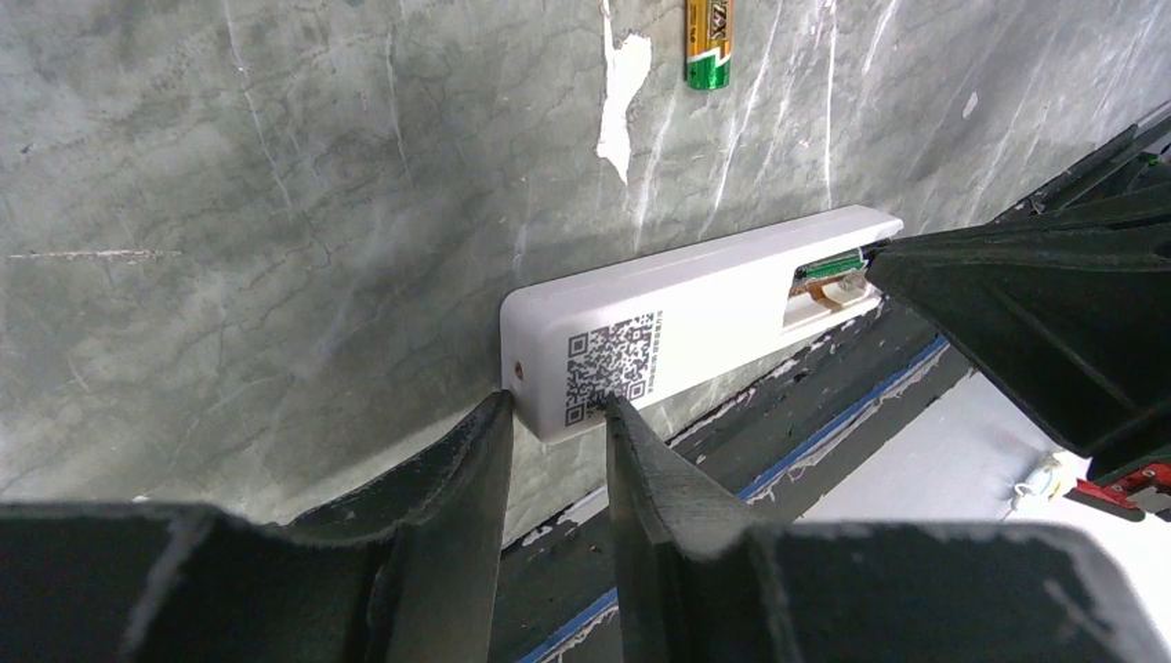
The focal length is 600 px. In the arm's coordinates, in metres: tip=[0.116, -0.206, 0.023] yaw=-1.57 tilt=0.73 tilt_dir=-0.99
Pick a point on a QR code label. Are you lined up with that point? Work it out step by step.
QR code label: pixel (612, 366)
Where the gripper would land if lowered straight down: (559, 405)
Gap right in the image: about 0.011 m
Gap up in the image: about 0.011 m
Image right, in the arm's axes = (cos(yaw), sin(yaw)) = (cos(-1.57), sin(-1.57)) = (0.001, -1.000)
Image up, in the arm's axes = (-sin(yaw), cos(yaw)) = (1.000, 0.001)
Move = gap right * image right + gap up * image up = 0.011 * (0.001, -1.000) + 0.011 * (1.000, 0.001) = (0.011, -0.011) m
Target = tip + move = (0.116, -0.206) + (0.011, -0.011) = (0.127, -0.217) m
Distance to move = sqrt(0.011^2 + (-0.011)^2) = 0.016 m
Lined up (within 0.02 m)? 0.016 < 0.02, so yes
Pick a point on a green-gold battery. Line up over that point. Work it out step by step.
Green-gold battery: pixel (700, 79)
Where the gripper would land if lowered straight down: (559, 405)
Gap right in the image: about 0.045 m
Gap up in the image: about 0.073 m
Image right, in the arm's axes = (cos(yaw), sin(yaw)) = (cos(-1.57), sin(-1.57)) = (0.001, -1.000)
Image up, in the arm's axes = (-sin(yaw), cos(yaw)) = (1.000, 0.001)
Move = gap right * image right + gap up * image up = 0.045 * (0.001, -1.000) + 0.073 * (1.000, 0.001) = (0.073, -0.045) m
Target = tip + move = (0.116, -0.206) + (0.073, -0.045) = (0.189, -0.251) m
Distance to move = sqrt(0.073^2 + (-0.045)^2) = 0.086 m
Lined up to begin with (within 0.02 m)? 0.086 >= 0.02, so no
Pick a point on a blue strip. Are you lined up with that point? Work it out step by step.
Blue strip: pixel (591, 611)
Where the gripper would land if lowered straight down: (559, 405)
Gap right in the image: about 0.025 m
Gap up in the image: about -0.121 m
Image right, in the arm's axes = (cos(yaw), sin(yaw)) = (cos(-1.57), sin(-1.57)) = (0.001, -1.000)
Image up, in the arm's axes = (-sin(yaw), cos(yaw)) = (1.000, 0.001)
Move = gap right * image right + gap up * image up = 0.025 * (0.001, -1.000) + (-0.121) * (1.000, 0.001) = (-0.121, -0.025) m
Target = tip + move = (0.116, -0.206) + (-0.121, -0.025) = (-0.005, -0.231) m
Distance to move = sqrt((-0.121)^2 + (-0.025)^2) = 0.124 m
Lined up (within 0.02 m)? 0.124 >= 0.02, so no
